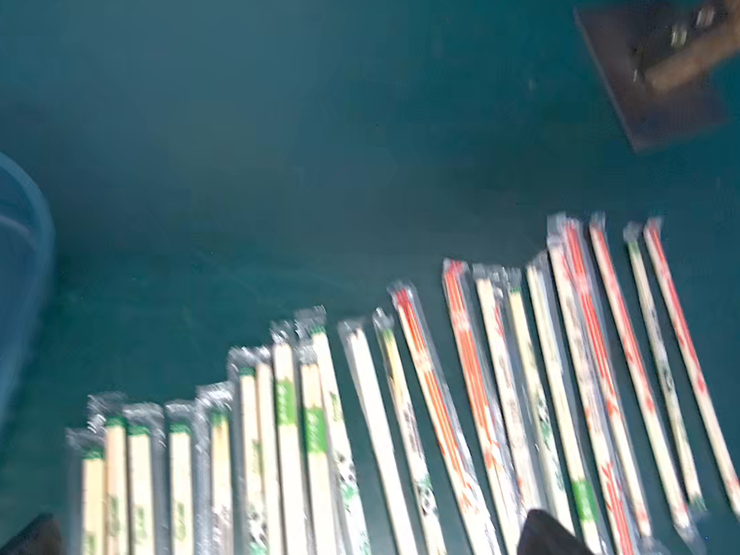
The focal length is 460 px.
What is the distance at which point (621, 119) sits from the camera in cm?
45.7

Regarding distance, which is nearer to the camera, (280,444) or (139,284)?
(139,284)

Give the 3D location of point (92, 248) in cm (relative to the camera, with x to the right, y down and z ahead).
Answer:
(-17.1, -1.6, 25.5)

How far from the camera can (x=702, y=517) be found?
41.3 centimetres

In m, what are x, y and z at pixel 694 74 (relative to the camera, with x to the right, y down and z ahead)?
(0.290, -0.177, 0.460)

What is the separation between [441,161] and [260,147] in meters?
0.145

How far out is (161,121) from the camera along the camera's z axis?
11.17 inches

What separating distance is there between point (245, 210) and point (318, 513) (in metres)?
0.185

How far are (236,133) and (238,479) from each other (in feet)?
0.691

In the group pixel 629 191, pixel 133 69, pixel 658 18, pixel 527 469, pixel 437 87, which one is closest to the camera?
pixel 133 69

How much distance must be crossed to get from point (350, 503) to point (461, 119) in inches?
11.06

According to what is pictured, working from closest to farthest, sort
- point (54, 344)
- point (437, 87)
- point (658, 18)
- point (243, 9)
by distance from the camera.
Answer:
point (54, 344) → point (243, 9) → point (437, 87) → point (658, 18)

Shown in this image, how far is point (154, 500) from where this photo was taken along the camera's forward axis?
0.829 feet

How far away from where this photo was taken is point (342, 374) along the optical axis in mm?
310

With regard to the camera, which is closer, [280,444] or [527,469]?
[280,444]

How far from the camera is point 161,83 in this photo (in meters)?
0.287

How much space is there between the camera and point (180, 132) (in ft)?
0.944

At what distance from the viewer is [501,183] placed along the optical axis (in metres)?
0.390

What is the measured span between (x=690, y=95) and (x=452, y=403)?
396 mm

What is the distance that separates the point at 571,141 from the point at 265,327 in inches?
12.28

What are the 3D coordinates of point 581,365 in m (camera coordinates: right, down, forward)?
(0.156, 0.060, 0.387)

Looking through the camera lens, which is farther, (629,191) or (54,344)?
(629,191)

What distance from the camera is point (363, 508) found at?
30.2cm
